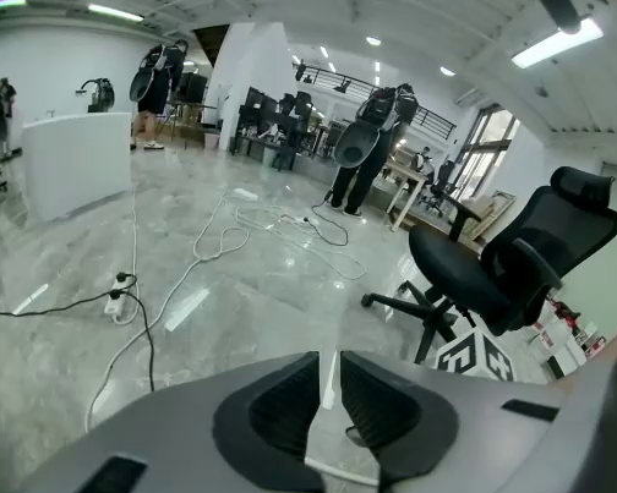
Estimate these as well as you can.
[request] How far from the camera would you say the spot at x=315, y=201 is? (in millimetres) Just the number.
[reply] 2117
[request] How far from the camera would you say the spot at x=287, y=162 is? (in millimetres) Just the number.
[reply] 3099
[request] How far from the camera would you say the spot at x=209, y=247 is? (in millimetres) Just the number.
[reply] 901
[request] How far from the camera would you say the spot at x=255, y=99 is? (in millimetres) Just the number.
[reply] 3285
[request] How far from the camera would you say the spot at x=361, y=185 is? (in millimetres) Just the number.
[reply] 1771
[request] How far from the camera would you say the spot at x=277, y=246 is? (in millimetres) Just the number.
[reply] 1097
